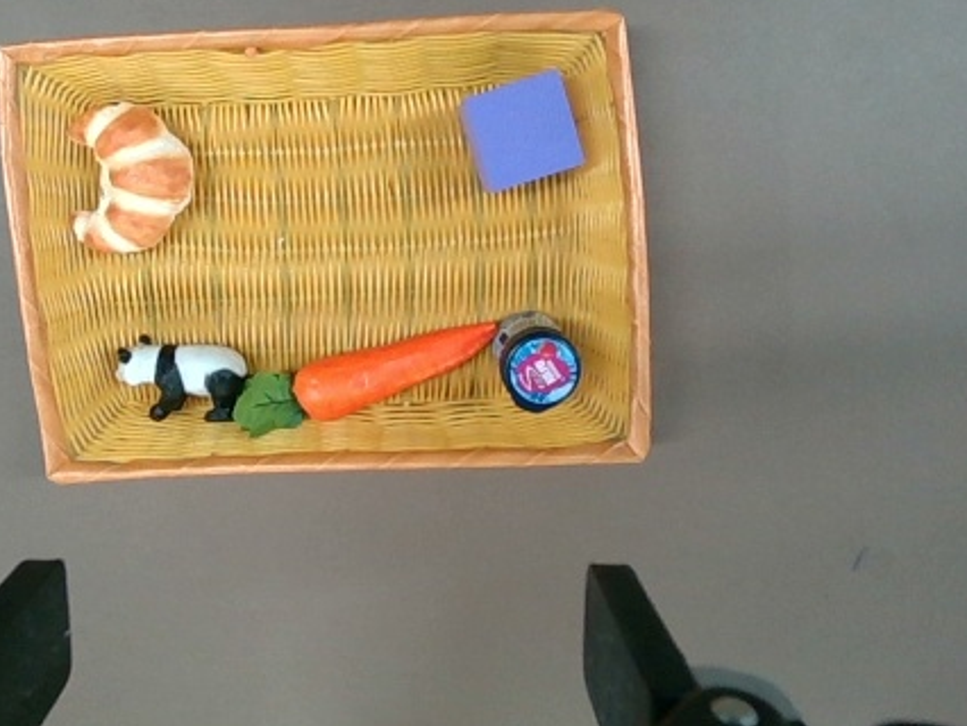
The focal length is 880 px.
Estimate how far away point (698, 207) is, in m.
0.602
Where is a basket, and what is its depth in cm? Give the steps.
Location: (341, 228)
Edge pixels: (16, 269), (644, 233)
Apparent span = sqrt((644 - 16)^2 + (269 - 233)^2) = 629 px
Physical span: about 39.6 cm
Distance = focal length * physical span / apparent span = 880 * 39.6 / 629 = 55.4 cm
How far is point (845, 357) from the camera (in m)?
0.609
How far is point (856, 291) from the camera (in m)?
0.604
